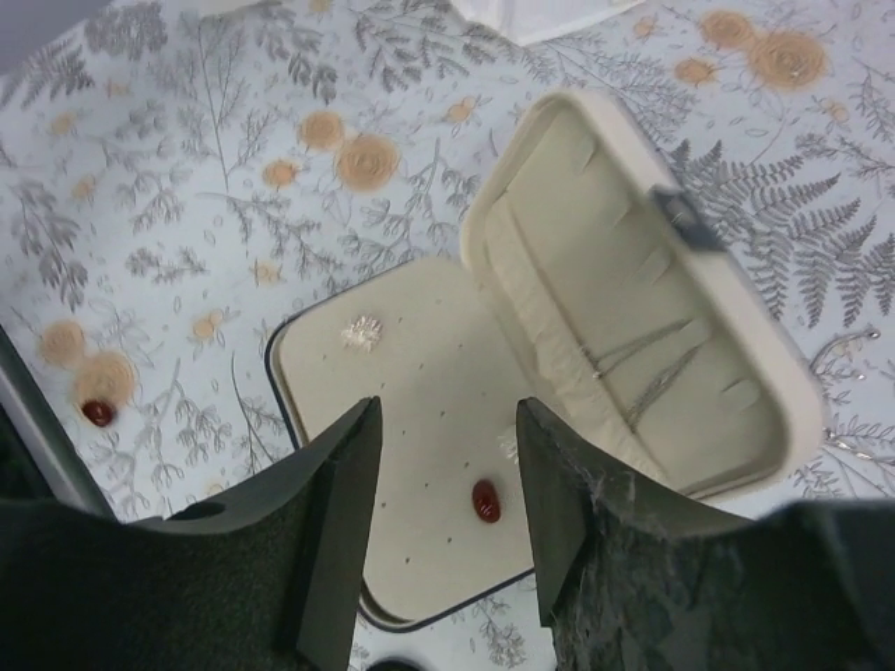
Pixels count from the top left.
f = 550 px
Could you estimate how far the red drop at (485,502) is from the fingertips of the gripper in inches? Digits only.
4.0
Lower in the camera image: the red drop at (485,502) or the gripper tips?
the red drop at (485,502)
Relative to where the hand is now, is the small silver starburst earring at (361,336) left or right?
left
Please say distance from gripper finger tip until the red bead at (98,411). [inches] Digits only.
9.7
